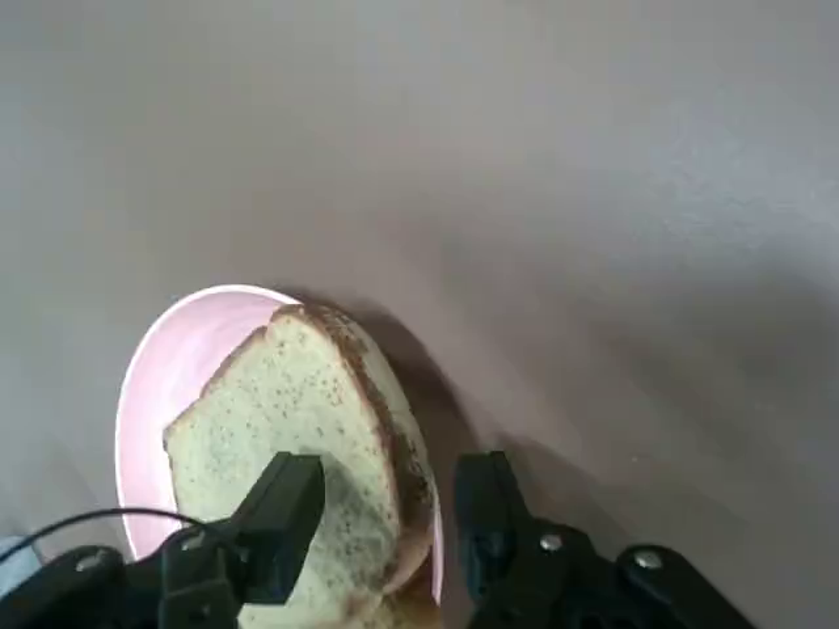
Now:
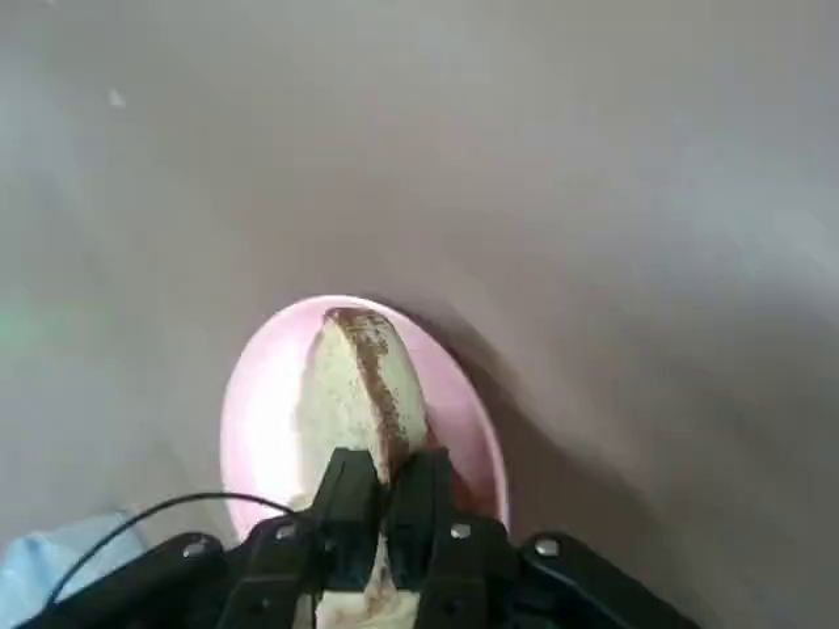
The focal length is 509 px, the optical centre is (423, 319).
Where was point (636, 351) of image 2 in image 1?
[601, 350]
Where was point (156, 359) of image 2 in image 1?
[49, 360]
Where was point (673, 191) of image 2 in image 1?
[646, 147]
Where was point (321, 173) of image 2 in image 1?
[223, 134]
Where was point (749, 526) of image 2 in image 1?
[739, 565]
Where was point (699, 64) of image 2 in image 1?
out of view
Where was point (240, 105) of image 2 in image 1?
[126, 51]
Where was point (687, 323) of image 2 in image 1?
[664, 313]
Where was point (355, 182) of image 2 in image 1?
[263, 144]
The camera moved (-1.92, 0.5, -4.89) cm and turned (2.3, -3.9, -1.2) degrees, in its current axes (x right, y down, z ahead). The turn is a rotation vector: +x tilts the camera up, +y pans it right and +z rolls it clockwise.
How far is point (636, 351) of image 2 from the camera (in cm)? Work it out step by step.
Same point in image 1: (601, 350)
Lens distortion: small
Corrected for the turn = (601, 350) rotated by (-2.3, 3.9, 1.2) degrees = (641, 376)
Shift in y = 376 − 351 = 25 px
Pixels from centre = 376 − 319 = 57 px
Depth = (focal length × move down − pixels from centre × move ahead) / shift = (509 × 0.5 − 57 × (-4.89)) / 25 = (254.5 − (-278.73)) / 25 = 533.23 / 25 = 21.3 cm
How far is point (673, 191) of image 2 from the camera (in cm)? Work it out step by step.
Same point in image 1: (646, 147)
Lens distortion: small
Corrected for the turn = (646, 147) rotated by (-2.3, 3.9, 1.2) degrees = (689, 169)
Shift in y = 169 − 191 = -22 px
Pixels from centre = 169 − 319 = -150 px
Depth = (focal length × move down − pixels from centre × move ahead) / shift = (509 × 0.5 − (-150) × (-4.89)) / (-22) = (254.5 − 733.5) / (-22) = -479 / (-22) = 21.8 cm
